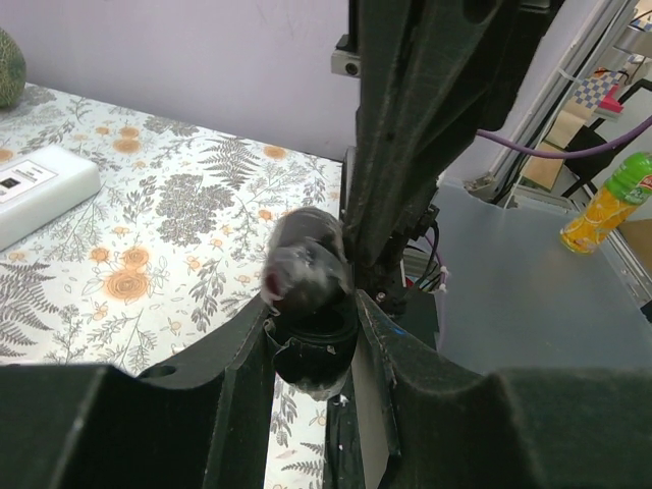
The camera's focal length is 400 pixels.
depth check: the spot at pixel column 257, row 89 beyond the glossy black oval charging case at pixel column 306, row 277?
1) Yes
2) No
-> 1
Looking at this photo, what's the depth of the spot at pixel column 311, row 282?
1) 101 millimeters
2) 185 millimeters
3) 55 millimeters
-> 1
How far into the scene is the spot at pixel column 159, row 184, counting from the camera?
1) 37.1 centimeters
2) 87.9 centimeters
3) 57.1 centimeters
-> 3
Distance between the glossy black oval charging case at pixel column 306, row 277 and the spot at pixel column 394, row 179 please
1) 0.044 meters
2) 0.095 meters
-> 1
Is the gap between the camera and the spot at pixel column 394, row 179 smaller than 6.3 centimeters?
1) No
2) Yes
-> 1
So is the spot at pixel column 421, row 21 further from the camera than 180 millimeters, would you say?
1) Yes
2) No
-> 2
